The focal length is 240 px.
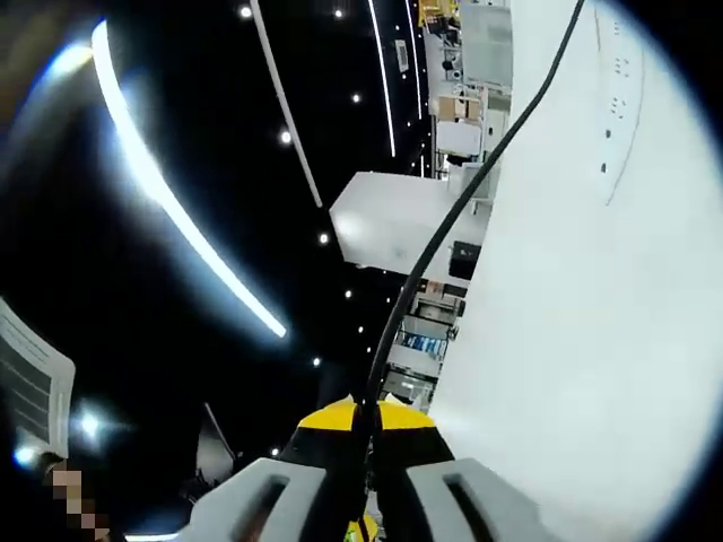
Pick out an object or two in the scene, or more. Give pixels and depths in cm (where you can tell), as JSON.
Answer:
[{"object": "long light strip", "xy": [181, 215], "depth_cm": 121.5}, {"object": "white table", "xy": [588, 339]}, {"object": "thin black data cable", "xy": [479, 176]}, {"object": "white pillar", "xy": [384, 220], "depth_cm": 280.7}]

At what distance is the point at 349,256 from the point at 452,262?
167.0cm

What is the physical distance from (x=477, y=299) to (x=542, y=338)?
674mm

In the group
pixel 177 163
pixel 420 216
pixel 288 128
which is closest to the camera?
pixel 177 163

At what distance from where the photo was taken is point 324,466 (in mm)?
61

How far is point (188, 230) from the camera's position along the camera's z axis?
1304 mm

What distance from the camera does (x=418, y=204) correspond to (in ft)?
9.141

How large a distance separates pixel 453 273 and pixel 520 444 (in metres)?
2.551

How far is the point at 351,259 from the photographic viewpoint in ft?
11.933

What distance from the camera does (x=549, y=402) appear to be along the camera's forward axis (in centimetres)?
15.5

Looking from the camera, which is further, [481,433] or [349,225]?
[349,225]

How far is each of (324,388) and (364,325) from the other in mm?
1719

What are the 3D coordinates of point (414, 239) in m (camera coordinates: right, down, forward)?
(0.600, -0.572, 2.842)

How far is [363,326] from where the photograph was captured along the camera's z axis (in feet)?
17.699

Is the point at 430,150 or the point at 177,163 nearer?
the point at 177,163

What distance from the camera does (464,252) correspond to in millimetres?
2404

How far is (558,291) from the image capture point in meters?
0.202

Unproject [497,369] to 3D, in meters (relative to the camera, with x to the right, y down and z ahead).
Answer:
(0.238, 0.150, 0.362)
